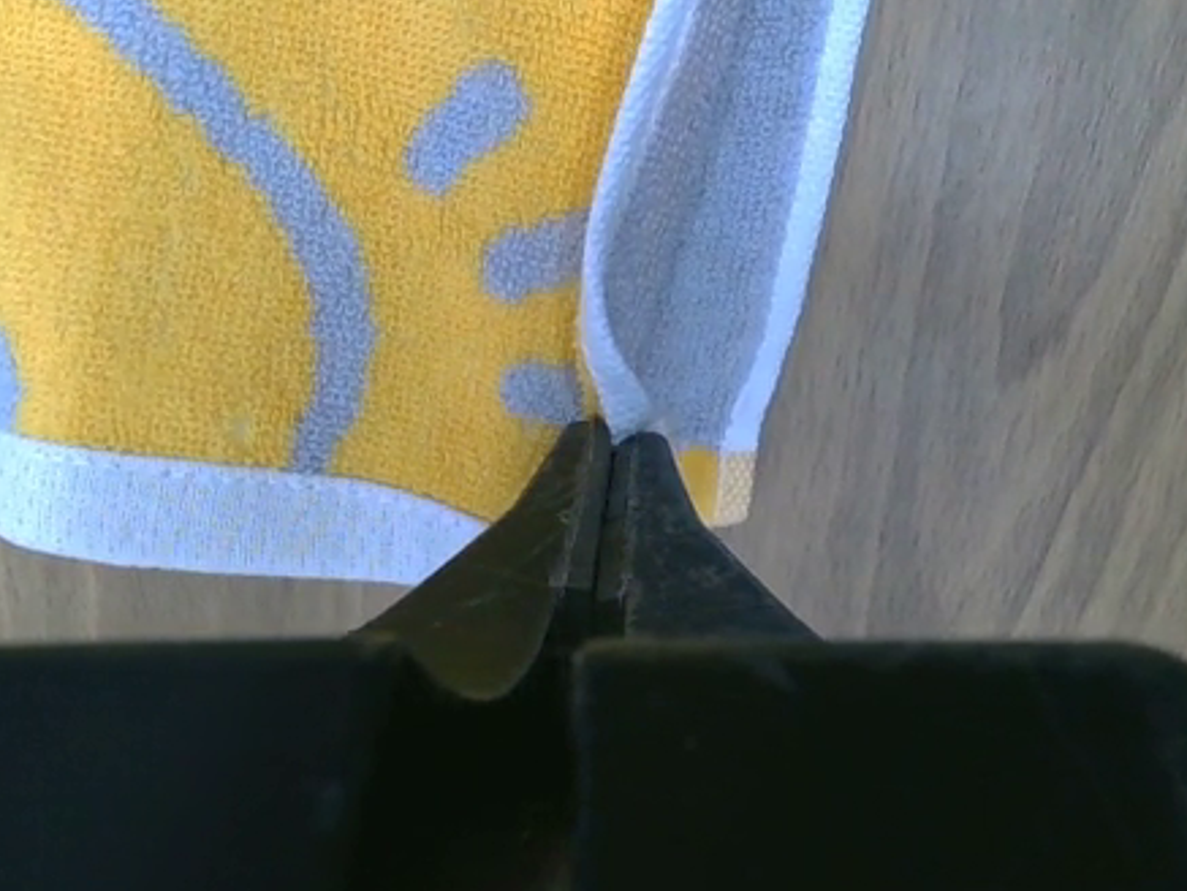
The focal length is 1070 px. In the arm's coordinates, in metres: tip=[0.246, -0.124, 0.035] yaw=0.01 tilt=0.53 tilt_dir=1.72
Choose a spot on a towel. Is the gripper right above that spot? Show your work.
Towel: pixel (300, 17)
Where the gripper would land: (625, 418)
Gap right in the image ≈ -0.045 m
Gap up in the image ≈ 0.057 m
Image right, in the arm's axes = (cos(yaw), sin(yaw)) = (cos(0.01), sin(0.01)) = (1.000, 0.010)
Image up, in the arm's axes = (-sin(yaw), cos(yaw)) = (-0.010, 1.000)
Move = gap right × image right + gap up × image up = -0.045 × (1.000, 0.010) + 0.057 × (-0.010, 1.000) = (-0.046, 0.057) m
Target = tip + move = (0.246, -0.124) + (-0.046, 0.057) = (0.200, -0.067) m
Distance to move = √((-0.046)² + 0.057²) = 0.073 m
Lined up (within 0.02 m)? 0.073 ≥ 0.02, so no
